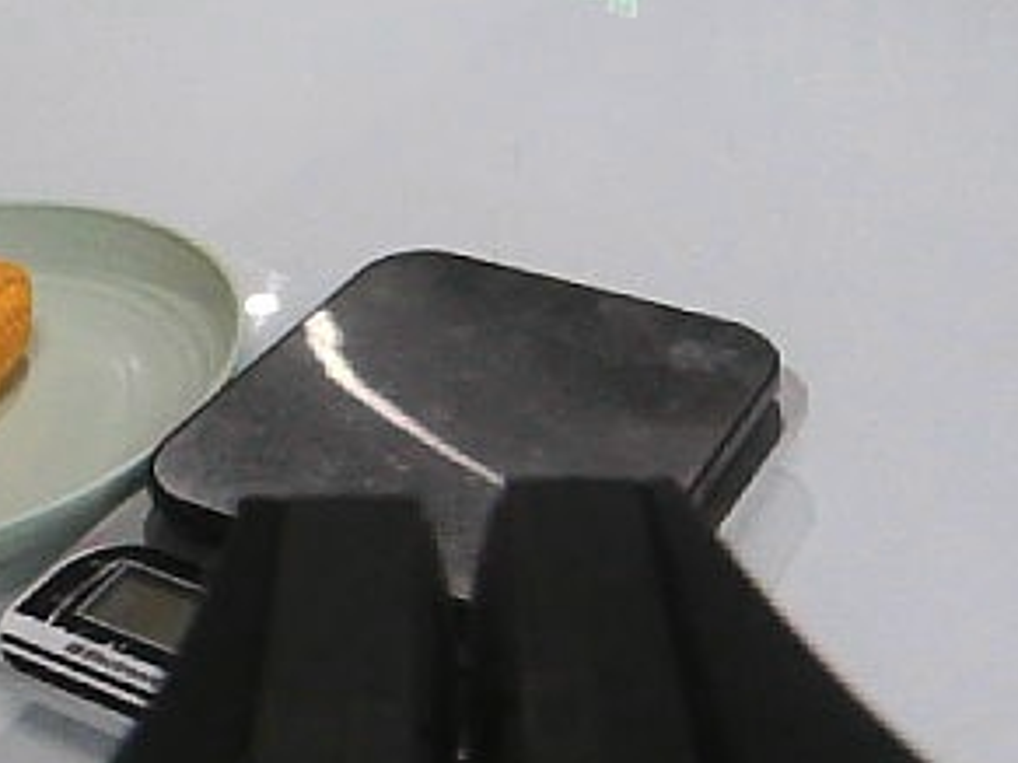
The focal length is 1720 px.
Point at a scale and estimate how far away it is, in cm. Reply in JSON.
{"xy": [449, 376], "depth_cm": 48.4}
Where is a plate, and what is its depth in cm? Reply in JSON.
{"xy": [138, 316], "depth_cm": 57.8}
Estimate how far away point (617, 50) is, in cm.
79.5
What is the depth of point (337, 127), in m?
0.735
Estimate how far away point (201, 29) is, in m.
0.846
